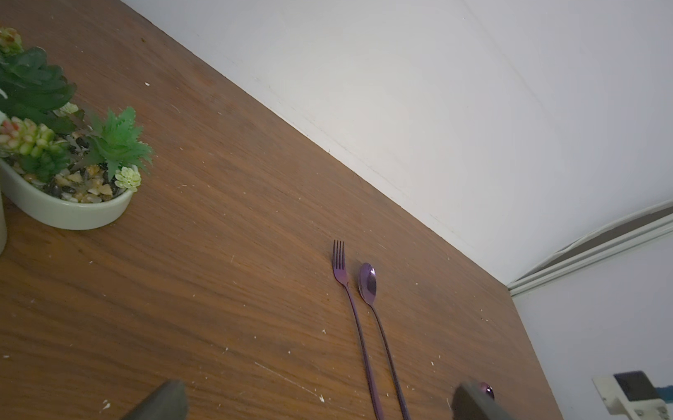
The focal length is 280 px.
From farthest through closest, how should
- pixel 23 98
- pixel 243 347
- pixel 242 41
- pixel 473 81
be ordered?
pixel 473 81, pixel 242 41, pixel 243 347, pixel 23 98

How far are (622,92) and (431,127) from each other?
1.110 feet

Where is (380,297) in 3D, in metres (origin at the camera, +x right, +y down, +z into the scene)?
(0.073, 0.139, 0.466)

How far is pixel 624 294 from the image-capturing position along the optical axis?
2.451ft

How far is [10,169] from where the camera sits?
18.0 cm

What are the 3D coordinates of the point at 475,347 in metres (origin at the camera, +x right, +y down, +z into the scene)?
(0.283, 0.266, 0.580)

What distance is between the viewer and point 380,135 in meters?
0.603

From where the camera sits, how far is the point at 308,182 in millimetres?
528

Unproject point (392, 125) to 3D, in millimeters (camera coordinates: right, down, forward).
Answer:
(113, -160, 592)

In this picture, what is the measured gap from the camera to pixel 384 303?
0.465m

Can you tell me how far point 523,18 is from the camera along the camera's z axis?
19.41 inches

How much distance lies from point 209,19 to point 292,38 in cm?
14.3

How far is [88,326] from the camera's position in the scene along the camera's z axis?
196 mm

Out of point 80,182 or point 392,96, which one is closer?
point 80,182

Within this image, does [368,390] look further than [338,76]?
No

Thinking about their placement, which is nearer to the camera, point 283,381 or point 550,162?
point 283,381

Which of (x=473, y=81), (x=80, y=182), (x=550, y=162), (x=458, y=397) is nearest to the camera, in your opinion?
(x=458, y=397)

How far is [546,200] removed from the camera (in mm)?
723

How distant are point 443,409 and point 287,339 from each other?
28.0cm

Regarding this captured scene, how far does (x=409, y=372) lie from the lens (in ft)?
1.336

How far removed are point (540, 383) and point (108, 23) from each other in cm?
110.8

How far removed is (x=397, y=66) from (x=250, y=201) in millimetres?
354

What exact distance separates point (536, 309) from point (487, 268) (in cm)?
18.3
